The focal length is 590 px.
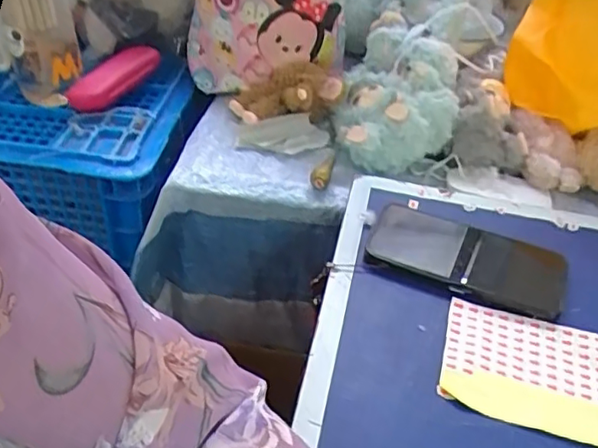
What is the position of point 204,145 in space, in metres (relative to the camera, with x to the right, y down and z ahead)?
(-0.105, -0.087, 0.652)

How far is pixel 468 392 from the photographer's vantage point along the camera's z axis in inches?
16.46

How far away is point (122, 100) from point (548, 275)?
1.687 feet

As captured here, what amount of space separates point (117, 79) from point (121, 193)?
17.5 cm

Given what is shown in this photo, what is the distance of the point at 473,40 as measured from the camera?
0.772 m

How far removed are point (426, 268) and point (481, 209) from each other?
0.387ft

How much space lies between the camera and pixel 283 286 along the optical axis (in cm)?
67.5

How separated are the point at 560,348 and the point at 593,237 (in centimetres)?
15.2

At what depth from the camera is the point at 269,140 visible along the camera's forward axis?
65.6cm

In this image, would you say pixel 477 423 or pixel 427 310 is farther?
pixel 427 310

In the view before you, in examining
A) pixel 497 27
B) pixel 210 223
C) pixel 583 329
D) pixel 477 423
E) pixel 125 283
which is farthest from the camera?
pixel 497 27

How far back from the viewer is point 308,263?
0.641 metres

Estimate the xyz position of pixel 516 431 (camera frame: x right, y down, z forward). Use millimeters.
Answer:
(149, 142, 401)

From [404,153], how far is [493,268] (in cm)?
17.9

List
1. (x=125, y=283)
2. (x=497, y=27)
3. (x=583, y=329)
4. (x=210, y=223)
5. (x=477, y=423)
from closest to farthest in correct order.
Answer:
1. (x=125, y=283)
2. (x=477, y=423)
3. (x=583, y=329)
4. (x=210, y=223)
5. (x=497, y=27)

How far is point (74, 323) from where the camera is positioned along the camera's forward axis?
26.3 cm

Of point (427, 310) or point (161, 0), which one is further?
point (161, 0)

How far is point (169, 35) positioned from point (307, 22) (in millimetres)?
232

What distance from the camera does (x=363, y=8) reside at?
80.4cm

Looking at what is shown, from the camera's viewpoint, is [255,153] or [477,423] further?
[255,153]

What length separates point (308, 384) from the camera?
41.9 centimetres

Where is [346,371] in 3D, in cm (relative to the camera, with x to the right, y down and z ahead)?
(3.4, 10.7, 42.6)

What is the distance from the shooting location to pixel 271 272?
2.176ft
